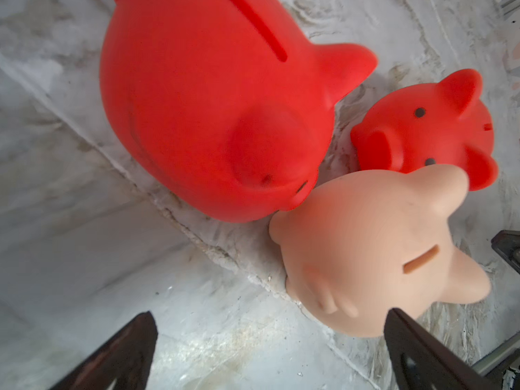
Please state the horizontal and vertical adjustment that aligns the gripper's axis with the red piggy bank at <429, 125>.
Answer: 12.4cm right, 4.7cm up.
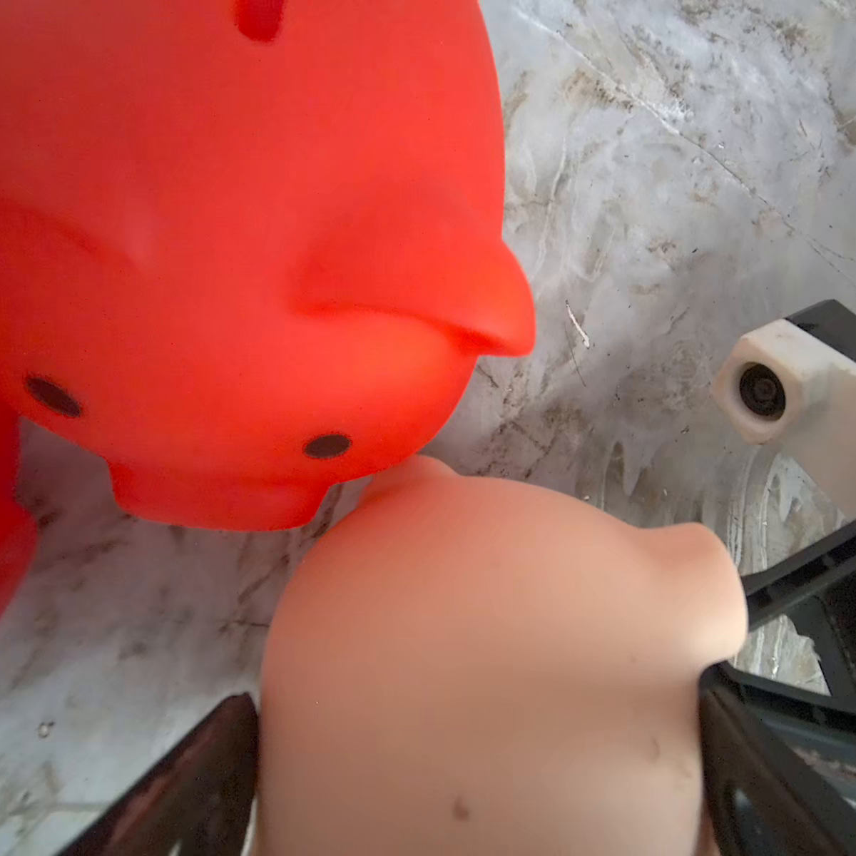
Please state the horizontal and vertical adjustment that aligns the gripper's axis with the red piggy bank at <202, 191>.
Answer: 3.4cm left, 8.7cm up.
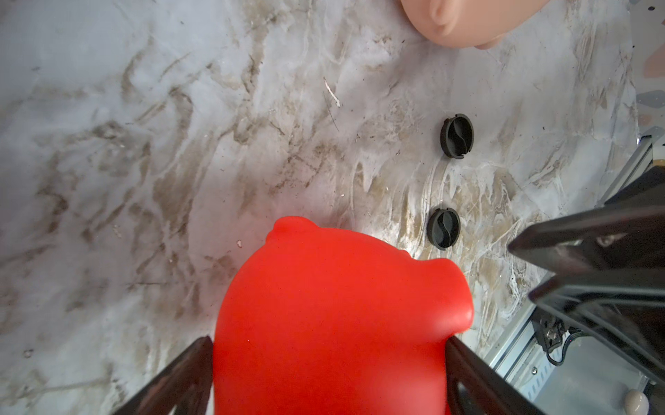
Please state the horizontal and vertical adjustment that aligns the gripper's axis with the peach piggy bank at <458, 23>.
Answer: 7.4cm right, 11.9cm up.
